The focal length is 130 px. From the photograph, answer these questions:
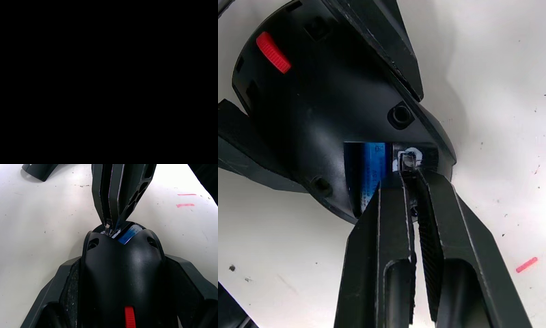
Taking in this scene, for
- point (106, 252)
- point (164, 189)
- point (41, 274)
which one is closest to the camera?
point (106, 252)

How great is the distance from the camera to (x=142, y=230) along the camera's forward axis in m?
0.100

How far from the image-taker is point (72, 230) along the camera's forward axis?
0.135 metres

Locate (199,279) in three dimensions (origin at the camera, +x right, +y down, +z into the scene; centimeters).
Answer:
(4.2, 1.5, 6.1)

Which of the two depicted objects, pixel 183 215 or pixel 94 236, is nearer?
pixel 94 236

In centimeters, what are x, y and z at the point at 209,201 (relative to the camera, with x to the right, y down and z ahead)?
(12.6, -5.6, 16.5)

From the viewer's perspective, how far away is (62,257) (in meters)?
0.117

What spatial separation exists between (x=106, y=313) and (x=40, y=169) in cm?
21.1

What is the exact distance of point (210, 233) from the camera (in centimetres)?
13.5

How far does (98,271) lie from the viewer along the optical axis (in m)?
0.080

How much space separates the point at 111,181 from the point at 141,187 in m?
0.017

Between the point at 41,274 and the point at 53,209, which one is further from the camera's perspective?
the point at 53,209

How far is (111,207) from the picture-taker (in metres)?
0.080

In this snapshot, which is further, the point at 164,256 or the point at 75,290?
the point at 164,256

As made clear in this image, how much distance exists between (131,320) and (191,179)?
214 millimetres

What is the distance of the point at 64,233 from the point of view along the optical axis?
0.134 metres

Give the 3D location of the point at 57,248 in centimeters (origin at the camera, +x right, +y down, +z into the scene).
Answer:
(-4.8, 0.3, 12.3)

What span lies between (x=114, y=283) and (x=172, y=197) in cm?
14.7

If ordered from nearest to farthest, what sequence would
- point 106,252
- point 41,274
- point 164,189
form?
1. point 106,252
2. point 41,274
3. point 164,189

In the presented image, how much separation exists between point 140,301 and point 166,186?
0.170 meters

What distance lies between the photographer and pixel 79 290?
77mm

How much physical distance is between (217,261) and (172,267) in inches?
2.73

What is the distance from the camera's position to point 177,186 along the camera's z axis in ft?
0.602
